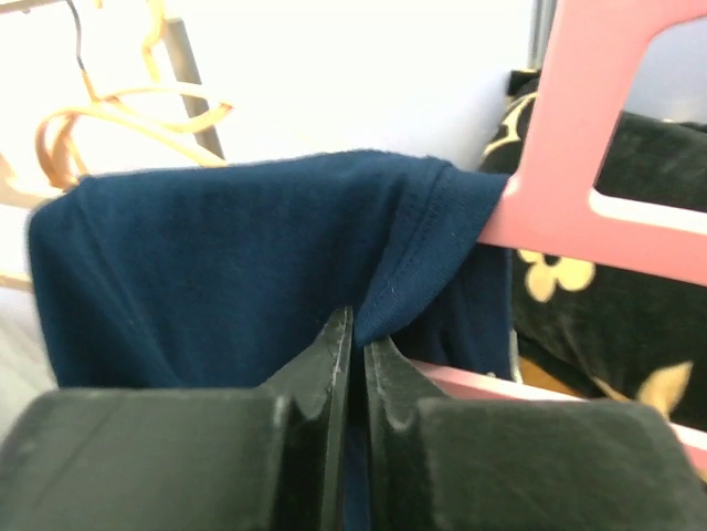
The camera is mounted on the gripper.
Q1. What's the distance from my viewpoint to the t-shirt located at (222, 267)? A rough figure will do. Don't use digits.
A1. fourteen centimetres

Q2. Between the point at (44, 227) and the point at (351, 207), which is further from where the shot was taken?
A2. the point at (44, 227)

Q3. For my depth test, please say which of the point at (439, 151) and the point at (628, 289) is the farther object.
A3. the point at (439, 151)

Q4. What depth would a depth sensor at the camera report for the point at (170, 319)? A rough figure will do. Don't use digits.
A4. sixteen centimetres

